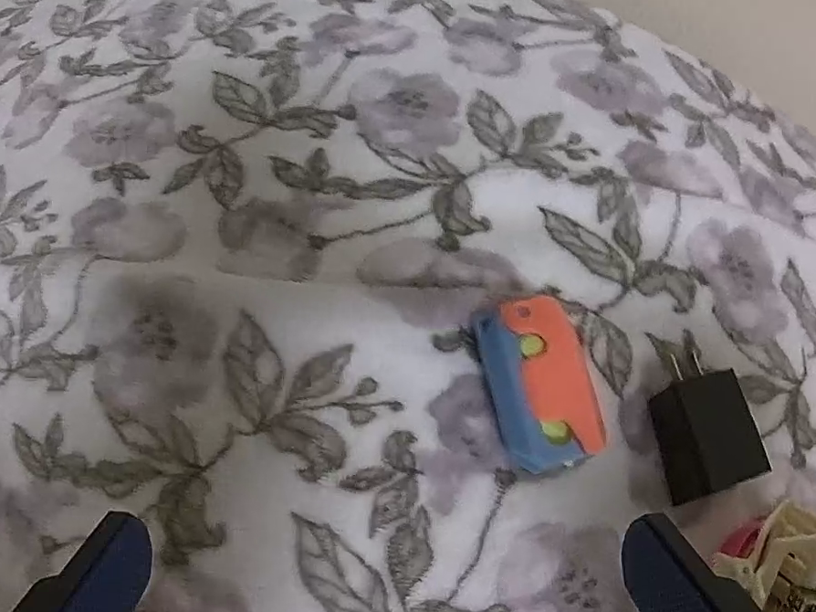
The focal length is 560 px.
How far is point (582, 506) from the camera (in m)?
0.218
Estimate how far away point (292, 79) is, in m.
0.302
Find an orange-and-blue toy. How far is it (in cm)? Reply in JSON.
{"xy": [534, 362], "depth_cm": 21.9}
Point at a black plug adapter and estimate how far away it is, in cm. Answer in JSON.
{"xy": [706, 432], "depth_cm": 20.2}
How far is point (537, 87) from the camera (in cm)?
30.4
